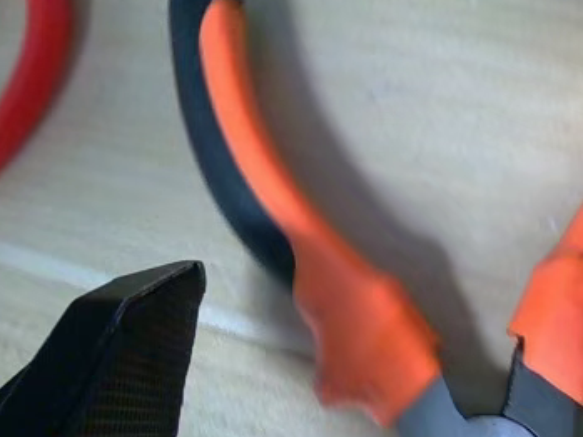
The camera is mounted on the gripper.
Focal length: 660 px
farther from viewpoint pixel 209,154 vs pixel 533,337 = pixel 209,154
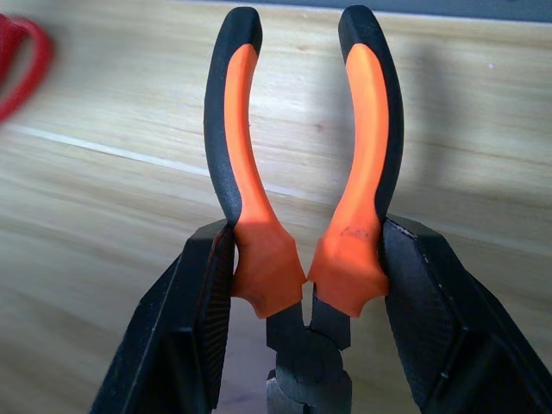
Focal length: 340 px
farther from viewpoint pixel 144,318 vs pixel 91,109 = pixel 91,109
